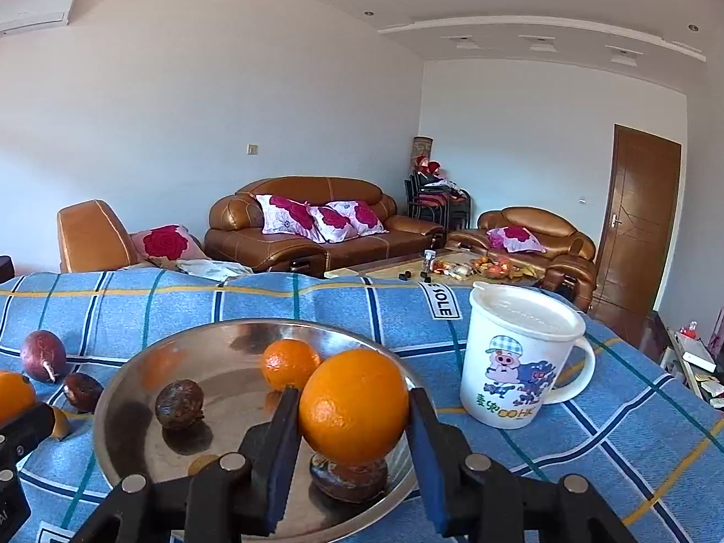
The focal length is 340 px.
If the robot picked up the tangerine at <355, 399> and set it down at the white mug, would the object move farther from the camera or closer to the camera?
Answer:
Farther.
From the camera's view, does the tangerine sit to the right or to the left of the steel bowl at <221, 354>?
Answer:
Right.
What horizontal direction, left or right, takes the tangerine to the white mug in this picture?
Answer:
Right.
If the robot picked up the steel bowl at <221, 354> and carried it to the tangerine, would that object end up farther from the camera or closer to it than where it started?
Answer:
Closer.
